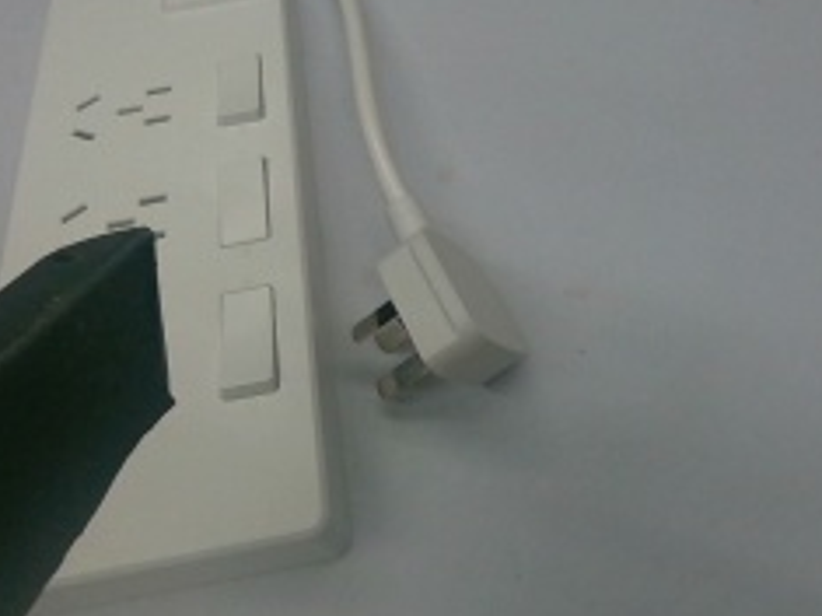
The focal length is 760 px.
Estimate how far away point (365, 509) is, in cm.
18.8
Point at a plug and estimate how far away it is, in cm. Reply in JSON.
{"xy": [445, 323], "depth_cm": 17.8}
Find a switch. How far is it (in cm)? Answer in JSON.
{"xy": [250, 337], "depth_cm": 18.9}
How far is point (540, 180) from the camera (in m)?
0.240
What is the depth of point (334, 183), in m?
0.246
